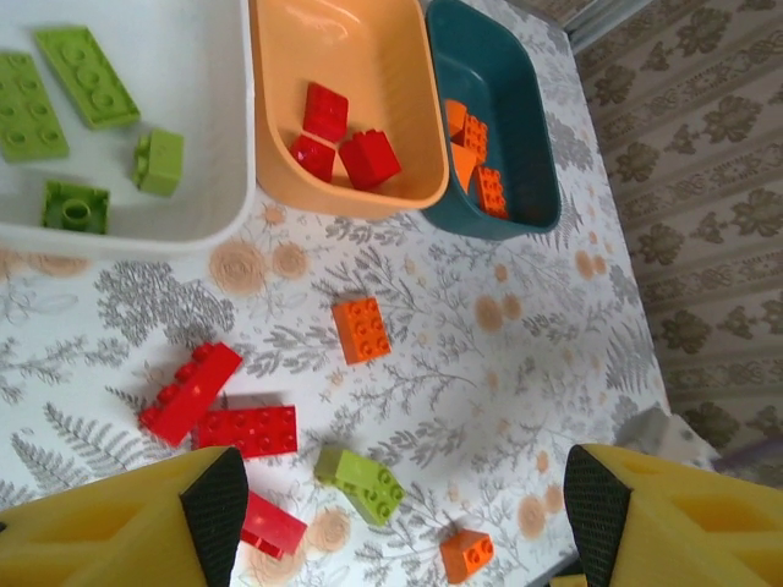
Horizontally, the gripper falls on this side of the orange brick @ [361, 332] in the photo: right
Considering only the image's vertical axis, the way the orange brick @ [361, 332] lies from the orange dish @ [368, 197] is down.
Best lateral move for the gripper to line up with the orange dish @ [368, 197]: left.
